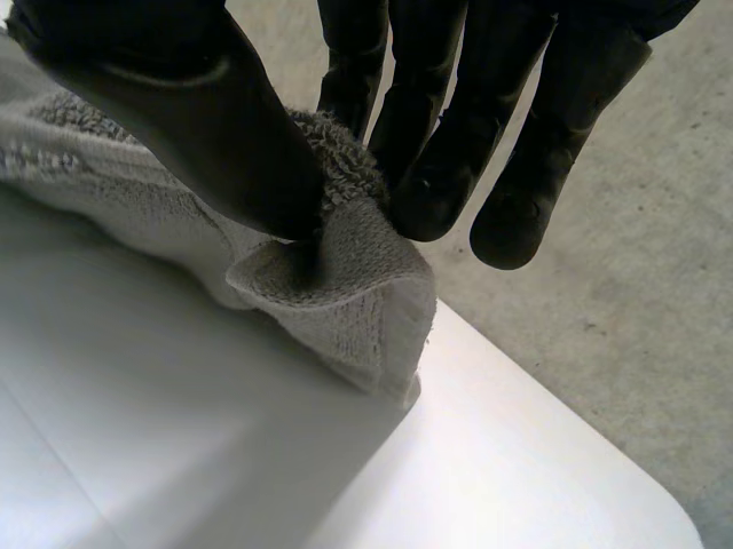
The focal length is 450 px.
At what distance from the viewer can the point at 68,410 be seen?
0.237 meters

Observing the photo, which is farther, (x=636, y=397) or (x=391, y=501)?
(x=636, y=397)

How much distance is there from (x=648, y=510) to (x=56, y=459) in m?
0.592

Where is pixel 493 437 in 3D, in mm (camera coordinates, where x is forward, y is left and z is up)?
(444, -129, -165)

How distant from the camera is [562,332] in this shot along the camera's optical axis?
622mm

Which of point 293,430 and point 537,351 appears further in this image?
point 537,351

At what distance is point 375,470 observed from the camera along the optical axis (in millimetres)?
321

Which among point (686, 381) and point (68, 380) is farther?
point (686, 381)

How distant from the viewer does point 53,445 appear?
0.220 meters

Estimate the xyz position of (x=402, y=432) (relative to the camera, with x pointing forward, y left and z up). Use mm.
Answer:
(373, -33, -134)

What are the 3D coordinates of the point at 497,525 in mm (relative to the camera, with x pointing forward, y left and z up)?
(343, -104, -196)

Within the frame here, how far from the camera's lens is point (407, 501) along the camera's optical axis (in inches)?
12.27

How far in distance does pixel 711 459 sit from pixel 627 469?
106 millimetres

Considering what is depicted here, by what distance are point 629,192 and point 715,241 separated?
11.1 cm

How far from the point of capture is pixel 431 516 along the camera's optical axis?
312mm

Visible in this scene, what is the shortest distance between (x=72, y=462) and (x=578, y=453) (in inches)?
20.29

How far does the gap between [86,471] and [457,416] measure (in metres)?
0.321

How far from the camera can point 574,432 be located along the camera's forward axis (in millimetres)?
566

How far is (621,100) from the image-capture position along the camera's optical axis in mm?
556

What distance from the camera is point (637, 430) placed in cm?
59.9

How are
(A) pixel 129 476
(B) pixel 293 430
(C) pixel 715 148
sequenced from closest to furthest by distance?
(A) pixel 129 476
(B) pixel 293 430
(C) pixel 715 148

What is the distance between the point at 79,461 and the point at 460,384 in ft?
1.227

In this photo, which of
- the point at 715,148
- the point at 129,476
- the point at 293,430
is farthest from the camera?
the point at 715,148
